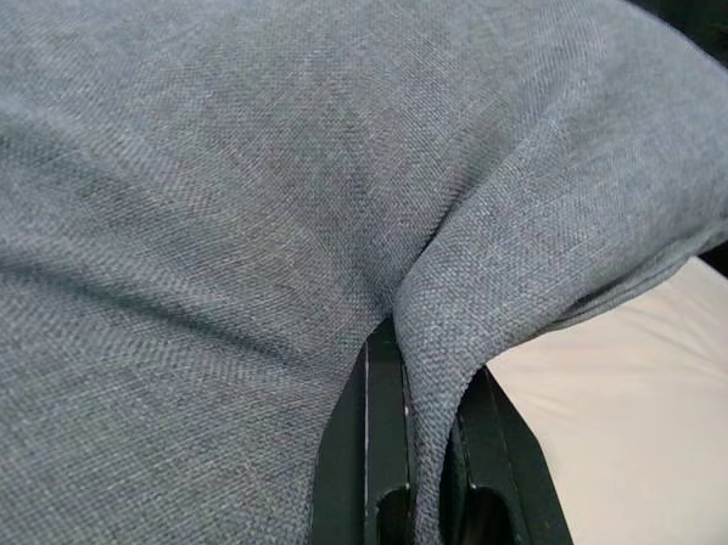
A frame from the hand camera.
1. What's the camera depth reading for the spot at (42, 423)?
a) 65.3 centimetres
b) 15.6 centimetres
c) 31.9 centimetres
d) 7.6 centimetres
d
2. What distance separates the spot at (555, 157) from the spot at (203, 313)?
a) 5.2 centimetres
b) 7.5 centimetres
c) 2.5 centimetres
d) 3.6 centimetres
b
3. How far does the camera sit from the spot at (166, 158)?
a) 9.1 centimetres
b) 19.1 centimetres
a
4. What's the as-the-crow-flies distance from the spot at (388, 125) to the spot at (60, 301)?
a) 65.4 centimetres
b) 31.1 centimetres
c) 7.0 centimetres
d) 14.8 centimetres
c
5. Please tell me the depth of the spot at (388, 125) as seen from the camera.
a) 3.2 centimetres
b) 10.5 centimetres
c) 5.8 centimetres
b
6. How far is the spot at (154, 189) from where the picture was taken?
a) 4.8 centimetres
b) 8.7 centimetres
b
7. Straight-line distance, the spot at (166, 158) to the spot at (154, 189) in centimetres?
0.7 centimetres
